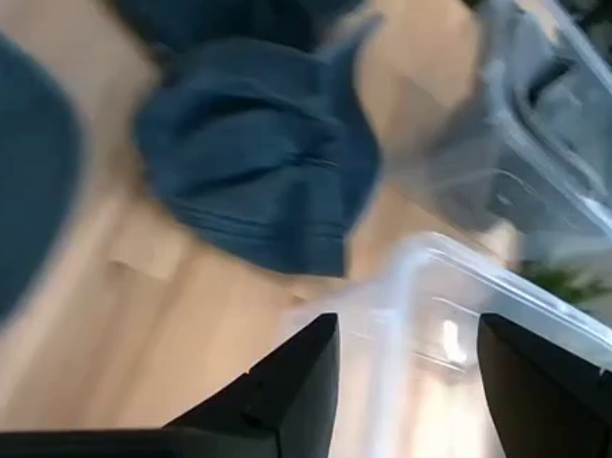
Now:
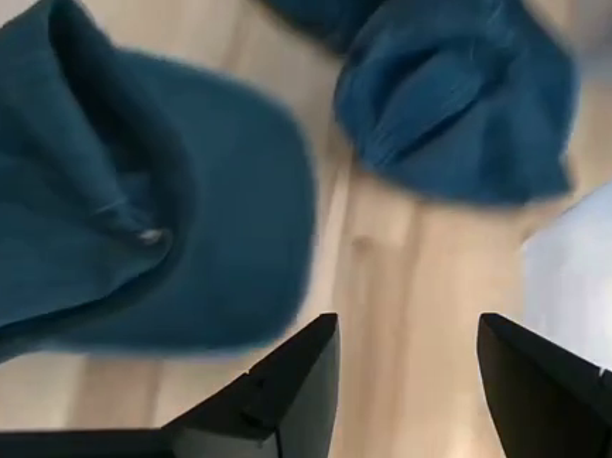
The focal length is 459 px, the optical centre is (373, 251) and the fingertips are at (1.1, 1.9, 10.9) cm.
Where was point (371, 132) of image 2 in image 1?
[166, 158]
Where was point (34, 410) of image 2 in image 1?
out of view
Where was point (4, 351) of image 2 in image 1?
out of view
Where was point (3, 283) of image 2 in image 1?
out of view
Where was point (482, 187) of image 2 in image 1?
[266, 245]
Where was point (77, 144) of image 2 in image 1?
out of view
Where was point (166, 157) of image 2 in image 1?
out of view
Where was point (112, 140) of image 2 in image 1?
out of view
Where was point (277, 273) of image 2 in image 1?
out of view
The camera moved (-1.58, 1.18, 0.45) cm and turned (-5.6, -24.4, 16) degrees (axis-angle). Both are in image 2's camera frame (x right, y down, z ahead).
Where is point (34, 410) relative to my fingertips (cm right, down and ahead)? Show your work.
Same point in image 1: out of view, so can't triangulate
Estimated depth: about 24.3 cm
Right of the camera: about -18.2 cm
Down from the camera: about 8.5 cm
Offset = (right, down, depth) - fingertips = (-18.2, 8.5, 24.3) - (1.1, 1.9, 10.9) = (-19.3, 6.6, 13.4) cm
Between the fingers? no
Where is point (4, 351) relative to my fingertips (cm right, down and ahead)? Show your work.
Same point in image 1: out of view, so can't triangulate
Estimated depth: about 18.9 cm
Right of the camera: about -15.4 cm
Down from the camera: about 4.2 cm
Offset = (right, down, depth) - fingertips = (-15.4, 4.2, 18.9) - (1.1, 1.9, 10.9) = (-16.5, 2.3, 8.0) cm
Between the fingers? no
